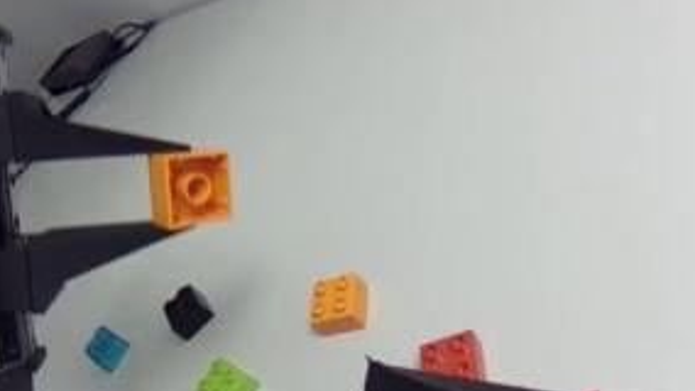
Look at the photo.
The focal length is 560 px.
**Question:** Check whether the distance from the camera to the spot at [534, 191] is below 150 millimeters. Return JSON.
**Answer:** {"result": false}

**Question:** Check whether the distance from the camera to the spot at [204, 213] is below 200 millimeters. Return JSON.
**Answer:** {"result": false}

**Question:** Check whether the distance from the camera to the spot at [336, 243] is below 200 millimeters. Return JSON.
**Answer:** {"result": false}

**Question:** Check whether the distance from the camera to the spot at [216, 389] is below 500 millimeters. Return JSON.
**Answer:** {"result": true}

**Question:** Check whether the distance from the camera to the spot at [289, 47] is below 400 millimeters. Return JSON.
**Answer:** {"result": false}

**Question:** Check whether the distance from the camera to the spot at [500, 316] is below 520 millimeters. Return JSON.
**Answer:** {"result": true}

